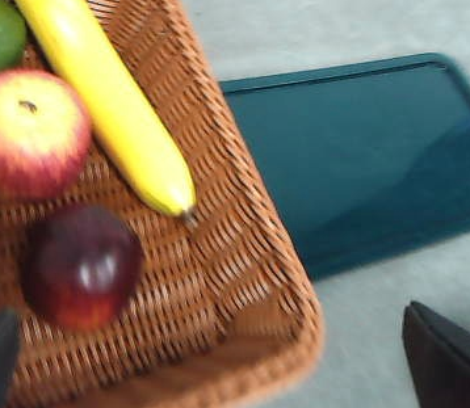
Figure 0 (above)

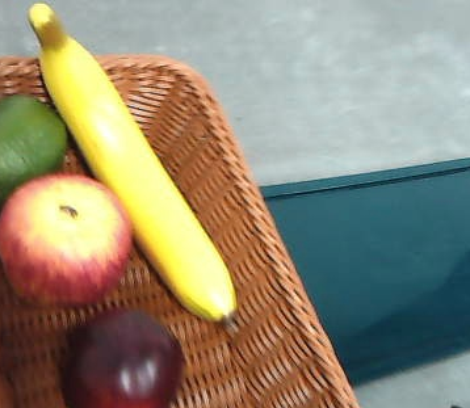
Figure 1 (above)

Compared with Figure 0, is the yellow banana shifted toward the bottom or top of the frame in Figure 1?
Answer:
bottom
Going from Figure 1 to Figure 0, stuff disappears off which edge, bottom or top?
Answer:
top
